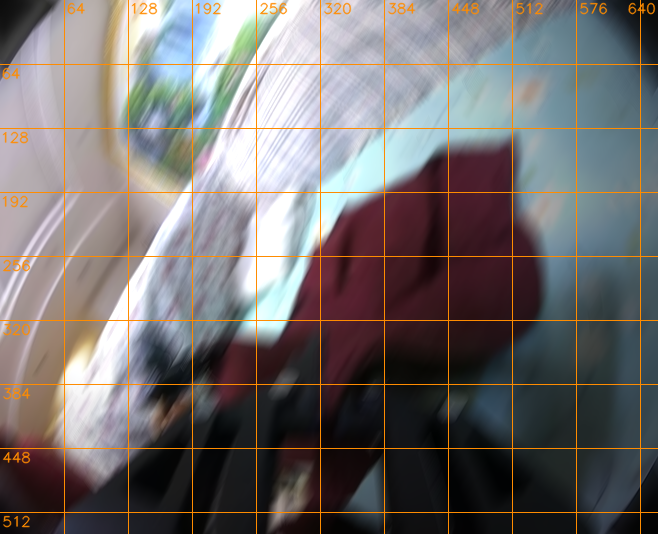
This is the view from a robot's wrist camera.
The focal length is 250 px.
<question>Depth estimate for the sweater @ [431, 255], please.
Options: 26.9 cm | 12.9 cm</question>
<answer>26.9 cm</answer>
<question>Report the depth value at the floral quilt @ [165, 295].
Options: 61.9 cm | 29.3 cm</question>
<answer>61.9 cm</answer>
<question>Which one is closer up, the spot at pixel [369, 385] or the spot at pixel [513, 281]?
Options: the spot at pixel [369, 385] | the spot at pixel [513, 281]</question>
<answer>the spot at pixel [369, 385]</answer>
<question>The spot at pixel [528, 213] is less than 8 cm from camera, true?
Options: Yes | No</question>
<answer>No</answer>
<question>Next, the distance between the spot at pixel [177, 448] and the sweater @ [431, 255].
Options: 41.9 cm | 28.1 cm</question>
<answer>28.1 cm</answer>
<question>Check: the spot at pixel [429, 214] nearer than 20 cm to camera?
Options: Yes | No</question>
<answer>No</answer>
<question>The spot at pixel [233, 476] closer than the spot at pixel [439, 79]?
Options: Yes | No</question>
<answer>Yes</answer>
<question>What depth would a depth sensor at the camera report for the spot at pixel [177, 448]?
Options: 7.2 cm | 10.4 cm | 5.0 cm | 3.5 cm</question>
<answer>5.0 cm</answer>
